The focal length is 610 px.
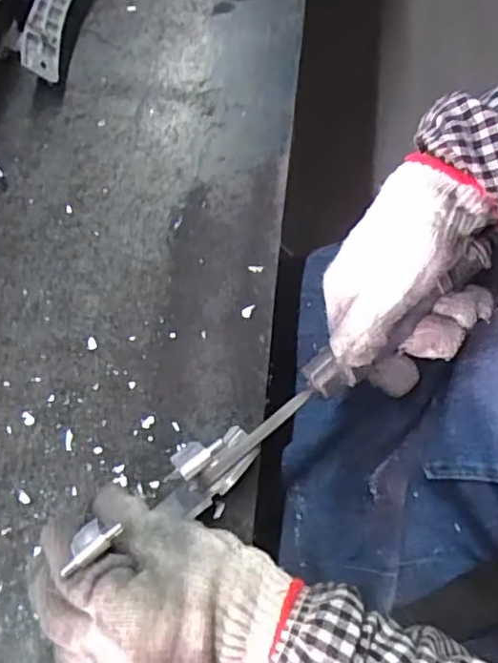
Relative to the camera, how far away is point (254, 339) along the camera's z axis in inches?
16.95

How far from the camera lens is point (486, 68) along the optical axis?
1517 mm

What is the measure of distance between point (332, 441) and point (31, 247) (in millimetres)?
268

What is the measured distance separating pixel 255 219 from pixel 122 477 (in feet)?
0.680

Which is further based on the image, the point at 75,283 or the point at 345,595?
the point at 75,283

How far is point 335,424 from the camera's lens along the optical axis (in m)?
0.465

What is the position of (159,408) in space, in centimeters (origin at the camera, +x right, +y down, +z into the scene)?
(-6.1, 5.3, 41.4)

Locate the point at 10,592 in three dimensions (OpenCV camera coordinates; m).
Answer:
(-0.148, 0.162, 0.366)

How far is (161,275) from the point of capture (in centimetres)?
44.1

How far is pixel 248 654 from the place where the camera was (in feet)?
1.031

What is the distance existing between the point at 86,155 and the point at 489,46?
1325mm

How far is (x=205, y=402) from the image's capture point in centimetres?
41.8

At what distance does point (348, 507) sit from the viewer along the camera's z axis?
453 mm

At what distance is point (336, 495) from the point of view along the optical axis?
46.2cm

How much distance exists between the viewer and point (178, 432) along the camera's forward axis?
409 mm

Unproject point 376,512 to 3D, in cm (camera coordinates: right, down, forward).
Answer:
(9.1, 13.0, 44.1)

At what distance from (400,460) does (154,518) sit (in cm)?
19.1

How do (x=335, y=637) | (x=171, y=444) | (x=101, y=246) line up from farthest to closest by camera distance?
1. (x=101, y=246)
2. (x=171, y=444)
3. (x=335, y=637)

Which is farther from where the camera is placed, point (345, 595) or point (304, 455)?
point (304, 455)

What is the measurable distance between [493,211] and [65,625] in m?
0.342

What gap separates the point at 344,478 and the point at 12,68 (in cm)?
43.1

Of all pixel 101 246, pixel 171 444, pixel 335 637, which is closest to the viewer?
pixel 335 637

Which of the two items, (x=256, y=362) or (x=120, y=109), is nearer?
(x=256, y=362)
